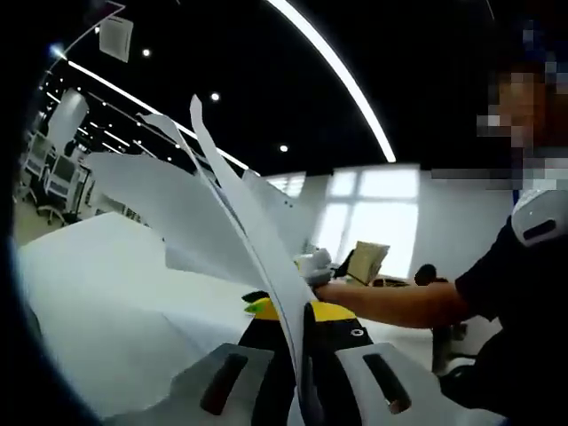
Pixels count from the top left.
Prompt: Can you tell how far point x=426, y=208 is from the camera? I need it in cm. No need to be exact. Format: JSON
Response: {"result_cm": 226}

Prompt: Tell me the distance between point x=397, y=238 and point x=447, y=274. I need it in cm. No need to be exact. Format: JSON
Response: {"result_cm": 94}

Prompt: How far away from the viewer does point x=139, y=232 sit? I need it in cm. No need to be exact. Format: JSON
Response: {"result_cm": 55}

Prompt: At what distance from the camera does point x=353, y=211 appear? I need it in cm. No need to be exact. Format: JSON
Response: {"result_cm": 306}

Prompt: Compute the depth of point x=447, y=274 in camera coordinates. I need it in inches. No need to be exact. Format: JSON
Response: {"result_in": 69}

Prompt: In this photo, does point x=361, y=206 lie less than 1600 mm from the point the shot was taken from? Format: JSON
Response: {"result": false}

